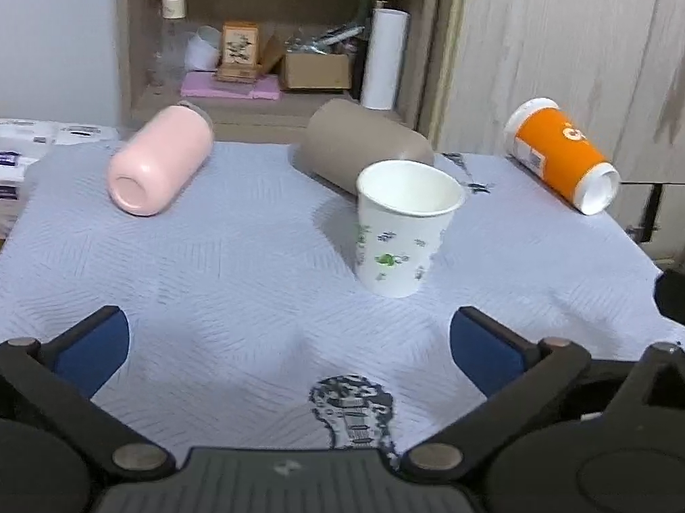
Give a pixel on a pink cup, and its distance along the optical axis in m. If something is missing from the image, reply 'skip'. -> (159, 157), 0.388 meters
